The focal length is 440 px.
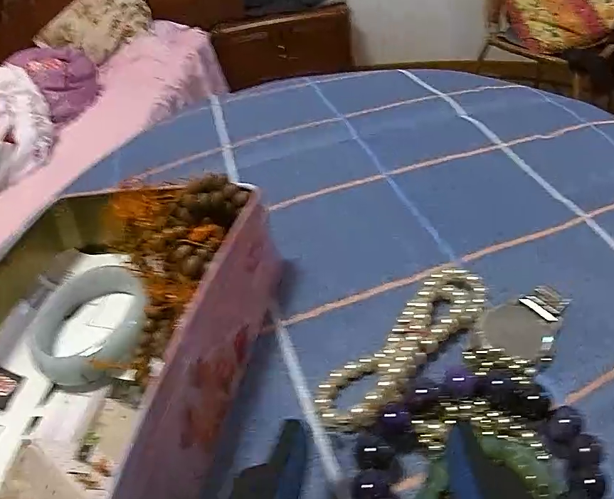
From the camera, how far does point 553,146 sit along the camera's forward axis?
27.9 cm

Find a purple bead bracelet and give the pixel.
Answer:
[575,469]

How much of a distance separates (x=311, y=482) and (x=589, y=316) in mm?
143

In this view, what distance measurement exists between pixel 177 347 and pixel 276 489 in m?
0.06

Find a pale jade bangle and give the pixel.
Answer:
(92, 327)

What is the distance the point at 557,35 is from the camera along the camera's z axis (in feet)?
3.62

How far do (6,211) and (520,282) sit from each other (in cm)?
87.5

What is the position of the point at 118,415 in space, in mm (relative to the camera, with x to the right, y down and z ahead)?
(-83, 67, 166)

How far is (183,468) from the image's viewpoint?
5.08 inches

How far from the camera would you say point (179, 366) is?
13.2 centimetres

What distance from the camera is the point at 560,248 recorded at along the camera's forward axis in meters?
0.20

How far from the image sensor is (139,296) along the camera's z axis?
20.1 centimetres

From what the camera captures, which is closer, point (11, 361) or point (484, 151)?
point (11, 361)

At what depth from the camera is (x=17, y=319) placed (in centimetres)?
21.2

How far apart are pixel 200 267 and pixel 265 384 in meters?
0.06

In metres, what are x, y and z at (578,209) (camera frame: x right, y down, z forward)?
(0.160, -0.029, 0.225)

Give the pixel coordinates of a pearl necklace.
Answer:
(412, 327)

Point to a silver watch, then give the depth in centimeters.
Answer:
(512, 327), 16.6 centimeters

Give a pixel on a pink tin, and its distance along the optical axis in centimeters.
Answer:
(221,369), 16.0 centimeters

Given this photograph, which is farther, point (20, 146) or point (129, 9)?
point (129, 9)

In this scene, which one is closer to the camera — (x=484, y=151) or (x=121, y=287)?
(x=121, y=287)

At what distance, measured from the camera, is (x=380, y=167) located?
0.923 feet
